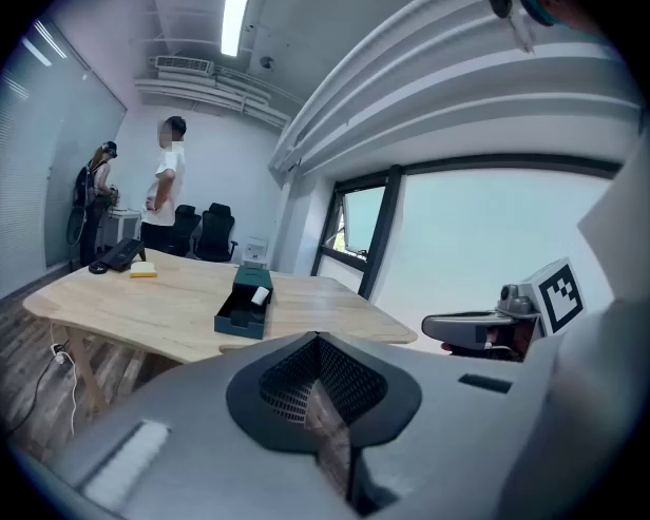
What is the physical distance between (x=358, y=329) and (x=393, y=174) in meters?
1.249

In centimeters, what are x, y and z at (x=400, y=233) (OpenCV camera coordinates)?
(61.2, -21.2, 121.7)

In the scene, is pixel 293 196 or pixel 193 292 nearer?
pixel 193 292

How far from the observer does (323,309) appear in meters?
0.685

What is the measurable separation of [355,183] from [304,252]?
1.046m

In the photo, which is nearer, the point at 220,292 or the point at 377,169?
the point at 220,292

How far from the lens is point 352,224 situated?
2012 millimetres

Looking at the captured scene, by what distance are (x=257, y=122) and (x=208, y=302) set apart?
3.191m

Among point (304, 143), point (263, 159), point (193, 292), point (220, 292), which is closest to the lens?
point (193, 292)

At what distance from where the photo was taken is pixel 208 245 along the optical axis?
7.051 ft

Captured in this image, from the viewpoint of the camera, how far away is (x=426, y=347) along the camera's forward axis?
848 mm

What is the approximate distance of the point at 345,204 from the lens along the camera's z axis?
2.022 metres

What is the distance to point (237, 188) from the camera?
7.676 ft

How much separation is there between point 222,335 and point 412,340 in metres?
0.718

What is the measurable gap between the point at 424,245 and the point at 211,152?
317.9 cm

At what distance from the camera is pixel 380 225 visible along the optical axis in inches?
49.52

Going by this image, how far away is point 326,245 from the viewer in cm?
208.4

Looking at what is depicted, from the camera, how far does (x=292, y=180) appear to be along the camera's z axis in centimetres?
230.7

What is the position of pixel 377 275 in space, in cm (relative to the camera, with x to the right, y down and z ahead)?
(44.4, 13.5, 132.0)

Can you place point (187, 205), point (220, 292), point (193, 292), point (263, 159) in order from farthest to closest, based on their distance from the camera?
1. point (263, 159)
2. point (187, 205)
3. point (220, 292)
4. point (193, 292)

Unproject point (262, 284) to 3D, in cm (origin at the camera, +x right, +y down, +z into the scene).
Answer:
(-24.5, 9.6, 59.2)

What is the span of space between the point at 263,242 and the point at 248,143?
5.806ft

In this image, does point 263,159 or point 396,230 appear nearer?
point 396,230
